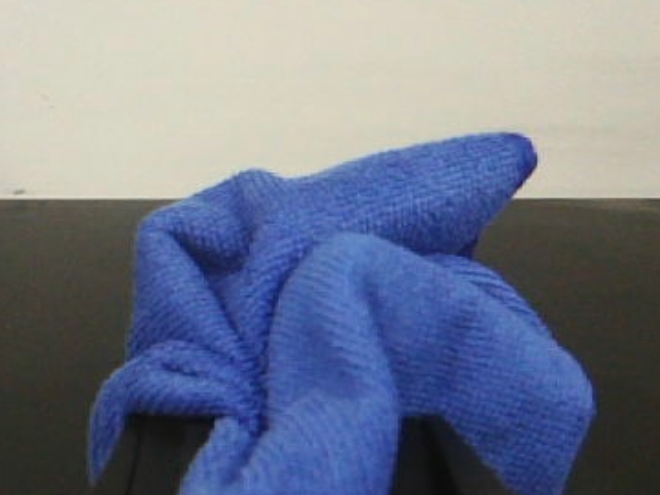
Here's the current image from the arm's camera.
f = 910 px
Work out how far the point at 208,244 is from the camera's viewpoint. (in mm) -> 127 mm from the camera.
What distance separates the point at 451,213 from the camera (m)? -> Depth: 0.137 m.
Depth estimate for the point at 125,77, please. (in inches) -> About 35.7 in.
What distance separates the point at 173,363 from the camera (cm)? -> 11.3 cm, roughly.
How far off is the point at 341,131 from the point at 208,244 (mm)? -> Estimated: 817 mm.
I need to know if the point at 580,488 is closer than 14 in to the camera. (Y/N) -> N
